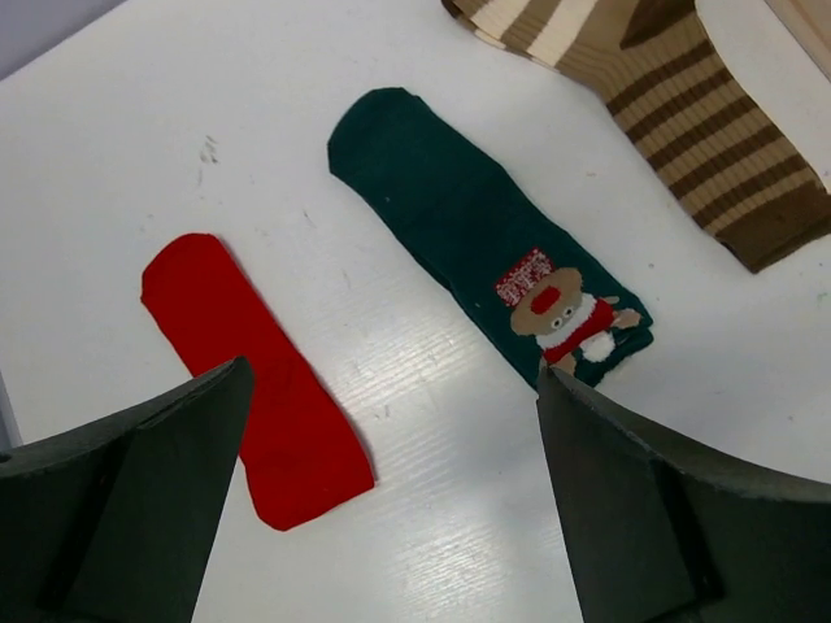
1. Which side of the image would the teal sock seen at (540, 297) move toward on its way to the striped sock seen at (740, 178), the left or the right?
A) right B) left
A
2. Pretend the robot grabs the red sock seen at (301, 453) and brings it to the striped sock seen at (740, 178). Does the gripper carry it left or right in the frame?
A) right B) left
A
3. To land on the striped sock seen at (740, 178), should the teal sock seen at (540, 297) move up or down on screen?
A) down B) up
B
4. Using the red sock seen at (301, 453) as the anchor, which vertical direction in the image is the striped sock seen at (740, 178)? Choose up or down.
A) up B) down
A
5. Will moving the gripper forward by 16cm undershoot the red sock seen at (301, 453) at the fingertips?
A) Yes B) No
B
6. Does 8.1cm of forward motion overshoot the striped sock seen at (740, 178), in terms of where the gripper's fingertips end up?
A) Yes B) No
B
